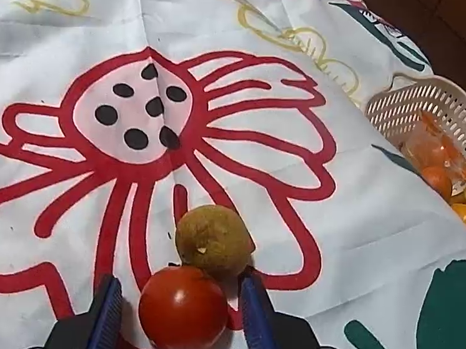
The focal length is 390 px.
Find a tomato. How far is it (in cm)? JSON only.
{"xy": [180, 309], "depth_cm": 11.1}
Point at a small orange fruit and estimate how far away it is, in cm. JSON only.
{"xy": [440, 179], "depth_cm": 26.9}
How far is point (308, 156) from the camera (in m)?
0.17
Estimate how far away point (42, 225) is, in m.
0.14
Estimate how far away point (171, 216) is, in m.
0.16
